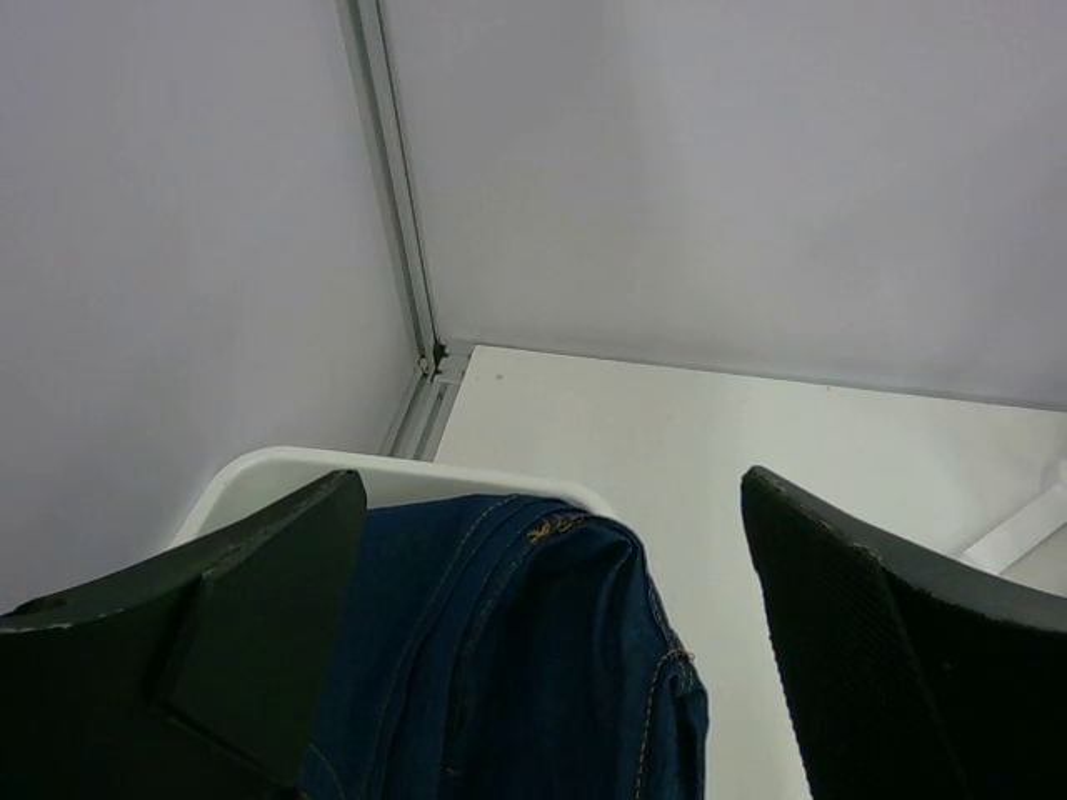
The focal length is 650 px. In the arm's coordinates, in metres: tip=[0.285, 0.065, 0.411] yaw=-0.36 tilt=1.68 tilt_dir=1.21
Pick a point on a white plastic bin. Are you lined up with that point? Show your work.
White plastic bin: at (272, 474)
Where the gripper would land if lowered straight down: (554, 768)
Error right in the picture ≈ -0.196 m
Error up in the picture ≈ 0.195 m
Picture right, in the arm's axes = (cos(yaw), sin(yaw)) = (cos(-0.36), sin(-0.36)) = (0.936, -0.352)
Picture up, in the arm's axes = (-sin(yaw), cos(yaw)) = (0.352, 0.936)
Move = error right · picture right + error up · picture up = -0.196 · (0.936, -0.352) + 0.195 · (0.352, 0.936) = (-0.115, 0.252) m
New position = tip + move = (0.285, 0.065) + (-0.115, 0.252) = (0.170, 0.317) m
Distance to move = √((-0.115)² + 0.252²) = 0.277 m
Lined up (within 0.02 m)? 0.277 ≥ 0.02, so no
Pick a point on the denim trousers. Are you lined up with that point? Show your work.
Denim trousers: at (509, 665)
Where the gripper would land if lowered straight down: (554, 768)
Error right in the picture ≈ -0.022 m
Error up in the picture ≈ 0.047 m
Picture right, in the arm's axes = (cos(yaw), sin(yaw)) = (cos(-0.36), sin(-0.36)) = (0.936, -0.352)
Picture up, in the arm's axes = (-sin(yaw), cos(yaw)) = (0.352, 0.936)
Move = error right · picture right + error up · picture up = -0.022 · (0.936, -0.352) + 0.047 · (0.352, 0.936) = (-0.004, 0.052) m
New position = tip + move = (0.285, 0.065) + (-0.004, 0.052) = (0.281, 0.117) m
Distance to move = √((-0.004)² + 0.052²) = 0.052 m
Lined up (within 0.02 m)? 0.052 ≥ 0.02, so no
